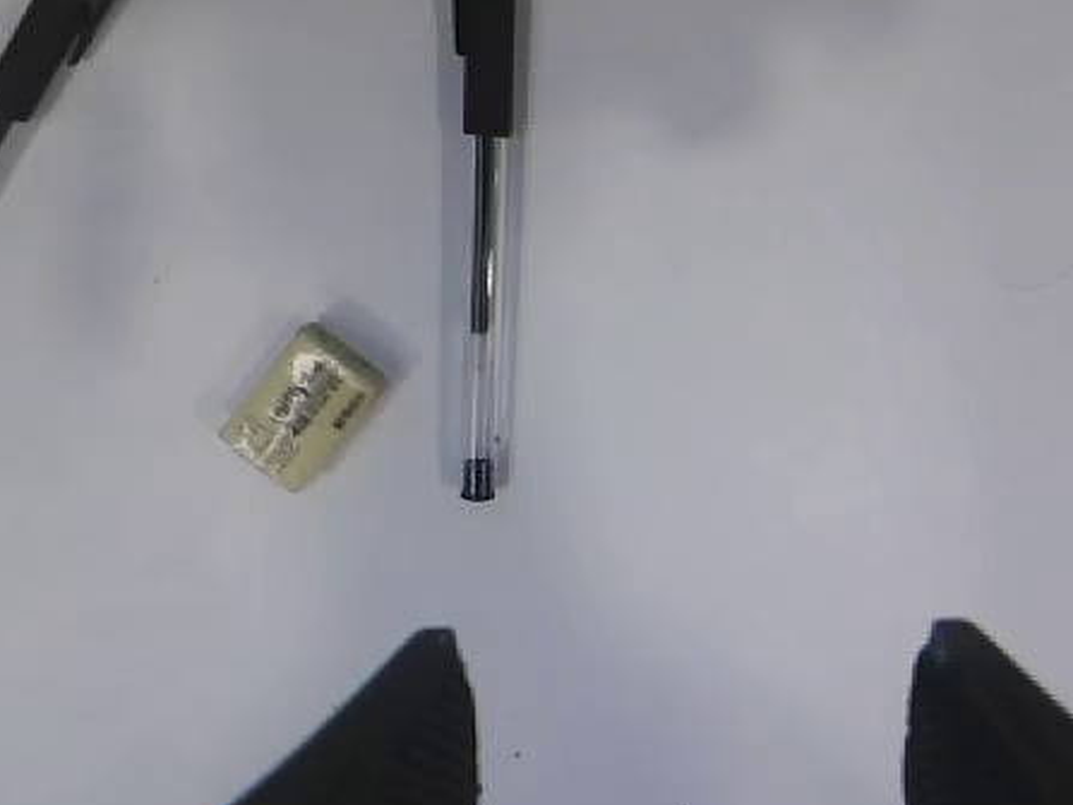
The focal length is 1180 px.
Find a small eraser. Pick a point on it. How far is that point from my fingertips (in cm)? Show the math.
Where the fingertips would meet: at (685, 658), depth ≈ 12.1 cm
Small eraser: at (298, 419), depth ≈ 26.4 cm
Ahead = object depth - fingertip depth = 26.4 - 12.1 = 14.3 cm
Right of the fingertips ≈ -8.8 cm
Down from the fingertips ≈ -2.4 cm
Total distance = √(ahead² + right² + down²) = √(14.3² + (-8.8)² + (-2.4)²) = 17.0 cm
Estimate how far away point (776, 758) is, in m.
0.295
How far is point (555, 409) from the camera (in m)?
0.275
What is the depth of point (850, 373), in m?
0.271
